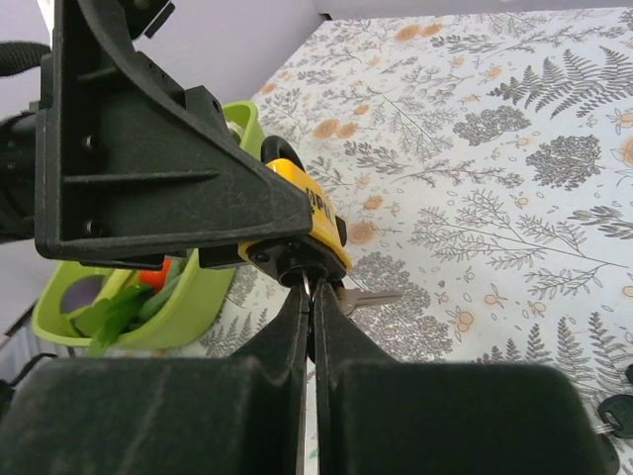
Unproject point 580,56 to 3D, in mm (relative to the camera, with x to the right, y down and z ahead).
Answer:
(270, -189, 393)

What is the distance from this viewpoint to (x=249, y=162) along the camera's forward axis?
0.127m

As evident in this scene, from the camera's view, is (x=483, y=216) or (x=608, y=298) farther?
(x=483, y=216)

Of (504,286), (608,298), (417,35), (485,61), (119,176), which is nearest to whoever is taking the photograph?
(119,176)

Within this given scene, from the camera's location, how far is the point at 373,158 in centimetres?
46.0

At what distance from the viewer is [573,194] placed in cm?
31.6

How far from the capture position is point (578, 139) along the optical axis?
13.46 inches

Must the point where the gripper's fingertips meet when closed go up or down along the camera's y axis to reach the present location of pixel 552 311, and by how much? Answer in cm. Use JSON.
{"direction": "down", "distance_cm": 3.1}

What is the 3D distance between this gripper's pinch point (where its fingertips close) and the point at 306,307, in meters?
0.033

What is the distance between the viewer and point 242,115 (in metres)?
0.530

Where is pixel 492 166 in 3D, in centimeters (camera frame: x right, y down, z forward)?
(16.8, -7.2, 37.2)

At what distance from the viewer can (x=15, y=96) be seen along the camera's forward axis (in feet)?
1.807

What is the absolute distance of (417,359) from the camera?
0.304 metres

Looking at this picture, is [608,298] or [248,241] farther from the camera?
[608,298]

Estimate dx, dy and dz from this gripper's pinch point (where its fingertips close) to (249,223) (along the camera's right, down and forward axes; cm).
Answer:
(-2.0, -2.5, -2.4)

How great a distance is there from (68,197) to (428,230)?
0.306m

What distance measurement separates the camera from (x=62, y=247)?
0.392ft

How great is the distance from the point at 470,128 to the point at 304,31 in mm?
526

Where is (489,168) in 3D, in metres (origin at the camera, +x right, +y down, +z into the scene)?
(0.165, -0.070, 0.372)

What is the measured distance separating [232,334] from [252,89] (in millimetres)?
537

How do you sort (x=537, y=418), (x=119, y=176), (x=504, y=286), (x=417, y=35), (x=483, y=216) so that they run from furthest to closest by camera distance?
(x=417, y=35), (x=483, y=216), (x=504, y=286), (x=119, y=176), (x=537, y=418)

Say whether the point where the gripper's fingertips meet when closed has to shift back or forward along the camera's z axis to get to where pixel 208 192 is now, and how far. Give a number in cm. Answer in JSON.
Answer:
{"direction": "back", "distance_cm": 2.1}

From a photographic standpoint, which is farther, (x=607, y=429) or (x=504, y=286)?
(x=504, y=286)

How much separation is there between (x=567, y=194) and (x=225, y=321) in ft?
1.155

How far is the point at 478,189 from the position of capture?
0.364 metres

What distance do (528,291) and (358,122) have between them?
1.031 ft

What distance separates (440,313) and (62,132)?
0.281 metres
